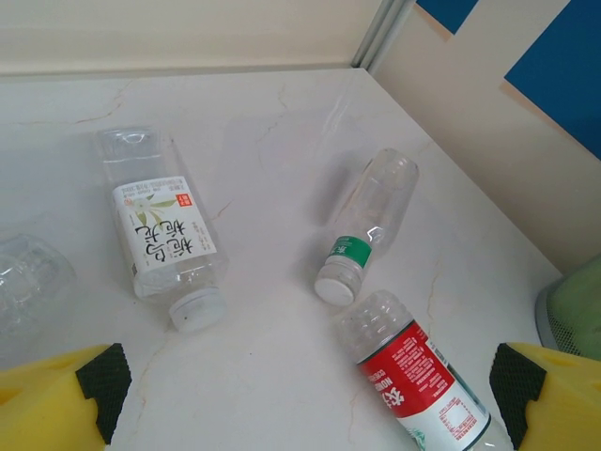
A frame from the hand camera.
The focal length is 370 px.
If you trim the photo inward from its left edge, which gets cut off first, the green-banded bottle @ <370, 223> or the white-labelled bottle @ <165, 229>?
The white-labelled bottle
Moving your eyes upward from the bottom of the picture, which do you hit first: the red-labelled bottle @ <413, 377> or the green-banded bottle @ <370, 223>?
The red-labelled bottle
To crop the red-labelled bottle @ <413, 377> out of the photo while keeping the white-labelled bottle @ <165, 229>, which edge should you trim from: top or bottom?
Bottom
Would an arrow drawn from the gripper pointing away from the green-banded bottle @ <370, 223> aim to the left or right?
Left
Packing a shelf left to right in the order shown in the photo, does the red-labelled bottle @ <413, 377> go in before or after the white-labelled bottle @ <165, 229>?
After
